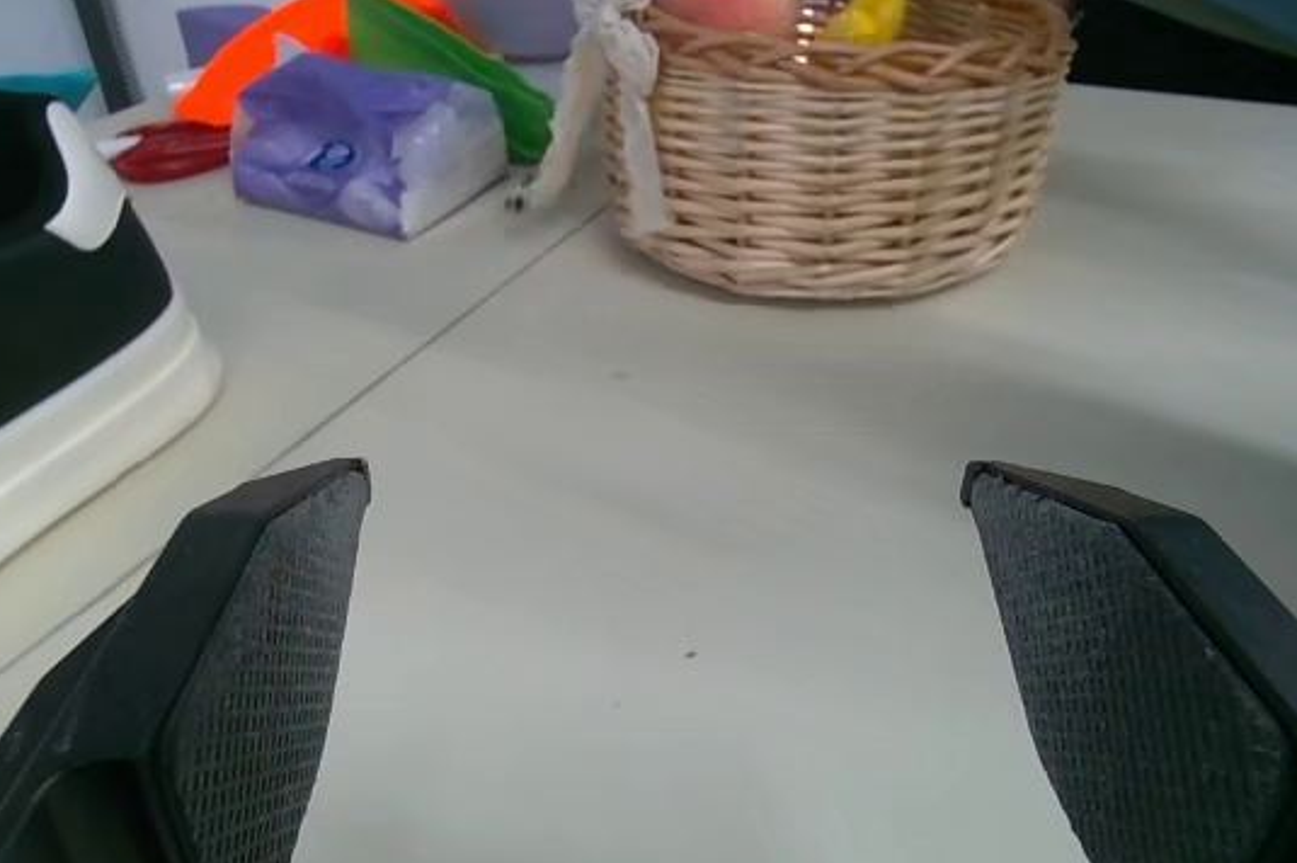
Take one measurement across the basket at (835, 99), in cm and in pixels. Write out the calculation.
Real size ≈ 19.1 cm
Opposite edges: (601, 44), (1047, 149)
Size in pixels = √((1047 − 601)² + (149 − 44)²) = 458 px
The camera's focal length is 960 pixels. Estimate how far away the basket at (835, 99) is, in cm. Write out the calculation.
Depth = focal length × real size / size in pixels = 960 × 19.1 / 458 = 40.0 cm
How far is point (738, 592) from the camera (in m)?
0.264
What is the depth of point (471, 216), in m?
0.499
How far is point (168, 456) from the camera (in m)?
0.334
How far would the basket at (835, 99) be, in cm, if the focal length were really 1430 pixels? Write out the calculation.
Depth = focal length × real size / size in pixels = 1430 × 19.1 / 458 = 59.6 cm
